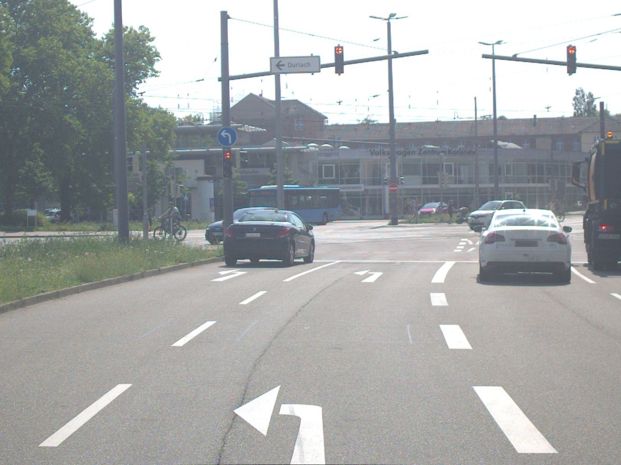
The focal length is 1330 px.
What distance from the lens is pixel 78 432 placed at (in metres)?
8.98

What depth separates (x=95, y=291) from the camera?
2256 cm

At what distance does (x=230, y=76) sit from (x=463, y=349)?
1039 inches

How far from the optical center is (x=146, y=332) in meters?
15.8

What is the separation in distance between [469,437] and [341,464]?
132 centimetres

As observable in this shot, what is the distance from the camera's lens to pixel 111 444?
8554 mm

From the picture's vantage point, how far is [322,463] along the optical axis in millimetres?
7942

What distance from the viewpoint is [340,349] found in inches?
561

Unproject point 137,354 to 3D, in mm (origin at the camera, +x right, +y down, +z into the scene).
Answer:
(-1768, 1246, 13611)

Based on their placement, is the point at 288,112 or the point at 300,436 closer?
the point at 300,436

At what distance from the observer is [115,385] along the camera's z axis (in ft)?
36.9

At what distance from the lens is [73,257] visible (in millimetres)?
26478

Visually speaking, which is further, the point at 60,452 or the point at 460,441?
the point at 460,441

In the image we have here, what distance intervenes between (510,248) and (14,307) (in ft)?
36.6

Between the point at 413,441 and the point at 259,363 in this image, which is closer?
the point at 413,441

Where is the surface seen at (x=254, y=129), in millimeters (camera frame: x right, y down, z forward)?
(-1668, -3065, 39831)

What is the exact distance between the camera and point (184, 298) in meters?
21.1

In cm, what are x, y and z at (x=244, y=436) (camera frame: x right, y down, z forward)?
(-44, 135, 883)

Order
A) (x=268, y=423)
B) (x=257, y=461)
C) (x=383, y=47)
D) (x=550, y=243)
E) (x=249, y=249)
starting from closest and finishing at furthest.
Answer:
(x=257, y=461), (x=268, y=423), (x=550, y=243), (x=249, y=249), (x=383, y=47)

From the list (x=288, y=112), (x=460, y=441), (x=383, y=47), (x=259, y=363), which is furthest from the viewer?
(x=288, y=112)

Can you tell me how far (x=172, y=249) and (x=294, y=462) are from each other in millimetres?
23672

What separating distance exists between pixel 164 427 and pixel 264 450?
1082 millimetres

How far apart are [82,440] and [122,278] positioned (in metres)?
15.9
